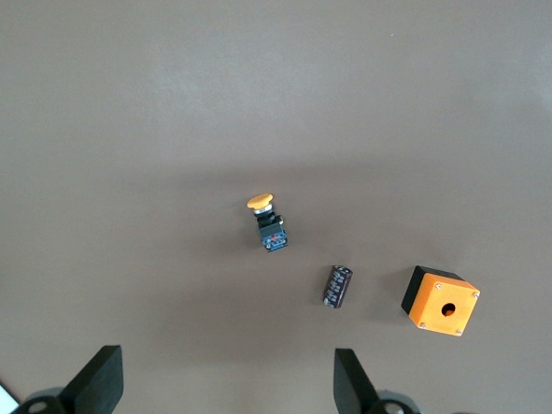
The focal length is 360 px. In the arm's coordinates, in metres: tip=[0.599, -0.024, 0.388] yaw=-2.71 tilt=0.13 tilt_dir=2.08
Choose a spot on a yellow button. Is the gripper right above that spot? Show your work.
Yellow button: pixel (260, 201)
Where the gripper would land: (242, 203)
Gap right in the image: about 0.025 m
Gap up in the image: about 0.007 m
Image right, in the arm's axes = (cos(yaw), sin(yaw)) = (cos(-2.71), sin(-2.71)) = (-0.908, -0.418)
Image up, in the arm's axes = (-sin(yaw), cos(yaw)) = (0.418, -0.908)
Move = gap right * image right + gap up * image up = 0.025 * (-0.908, -0.418) + 0.007 * (0.418, -0.908) = (-0.020, -0.017) m
New position = tip + move = (0.599, -0.024) + (-0.020, -0.017) = (0.579, -0.041) m
Length of the move = sqrt((-0.020)^2 + (-0.017)^2) = 0.026 m
Lined up (within 0.02 m)? 0.026 >= 0.02, so no
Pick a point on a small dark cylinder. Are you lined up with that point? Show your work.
Small dark cylinder: pixel (339, 279)
Where the gripper would land: (242, 203)
Gap right in the image: about 0.146 m
Gap up in the image: about -0.117 m
Image right, in the arm's axes = (cos(yaw), sin(yaw)) = (cos(-2.71), sin(-2.71)) = (-0.908, -0.418)
Image up, in the arm's axes = (-sin(yaw), cos(yaw)) = (0.418, -0.908)
Move = gap right * image right + gap up * image up = 0.146 * (-0.908, -0.418) + (-0.117) * (0.418, -0.908) = (-0.181, 0.045) m
New position = tip + move = (0.599, -0.024) + (-0.181, 0.045) = (0.418, 0.021) m
Length of the move = sqrt((-0.181)^2 + 0.045^2) = 0.187 m
Lined up (within 0.02 m)? 0.187 >= 0.02, so no
